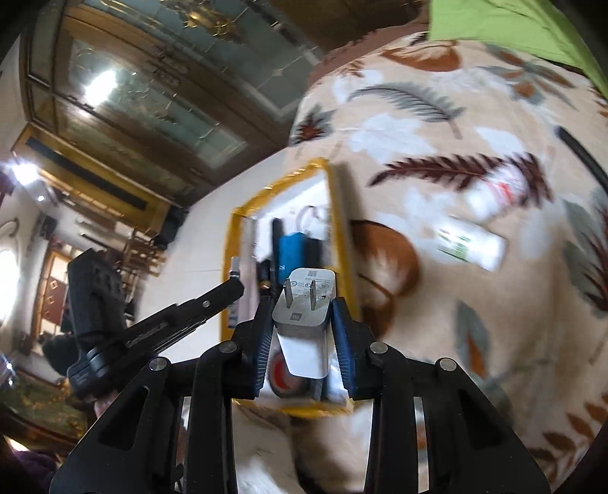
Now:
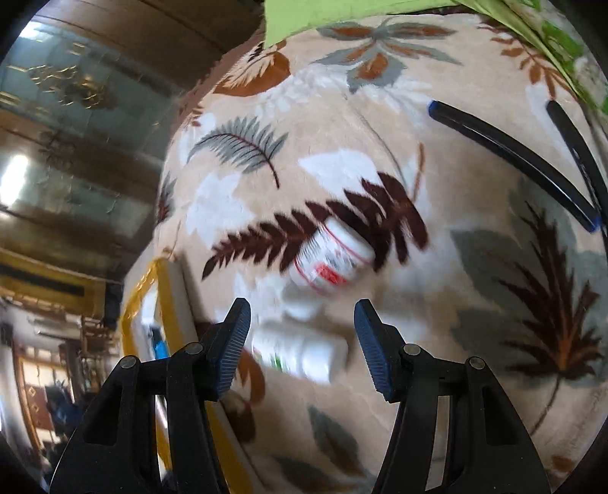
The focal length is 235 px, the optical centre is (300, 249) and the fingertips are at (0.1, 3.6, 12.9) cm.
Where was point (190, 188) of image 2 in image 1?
[356, 119]
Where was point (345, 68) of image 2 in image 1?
[504, 81]
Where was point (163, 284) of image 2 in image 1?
[331, 177]
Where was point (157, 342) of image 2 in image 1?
[283, 236]
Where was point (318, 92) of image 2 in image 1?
[488, 89]
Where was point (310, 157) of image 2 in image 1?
[484, 128]
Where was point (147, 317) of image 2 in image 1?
[275, 211]
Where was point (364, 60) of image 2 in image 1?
[519, 82]
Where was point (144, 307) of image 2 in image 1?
[275, 202]
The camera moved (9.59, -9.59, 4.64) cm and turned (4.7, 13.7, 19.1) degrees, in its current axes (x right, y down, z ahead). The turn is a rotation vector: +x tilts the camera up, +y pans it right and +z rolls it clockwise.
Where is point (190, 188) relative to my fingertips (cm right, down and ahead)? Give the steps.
In image 1: (356, 119)
Lens distortion: too large to triangulate
Depth by eye ≈ 29.4 cm
Right of the camera ≈ -15.4 cm
Down from the camera ≈ -8.5 cm
From the fingertips = (right, down, depth) − fingertips = (-15.4, -8.5, 29.4) − (0.1, 3.6, 12.9) = (-15.5, -12.1, 16.5) cm
Between the fingers? no
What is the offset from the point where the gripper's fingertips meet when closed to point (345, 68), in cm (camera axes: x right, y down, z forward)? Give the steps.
In image 1: (504, 81)
Lens distortion: too large to triangulate
Depth by eye ≈ 16.8 cm
Right of the camera ≈ 4.2 cm
Down from the camera ≈ -16.8 cm
From the fingertips = (right, down, depth) − fingertips = (4.2, -16.8, 16.8) − (0.1, 3.6, 12.9) = (4.1, -20.4, 3.9) cm
Between the fingers? no
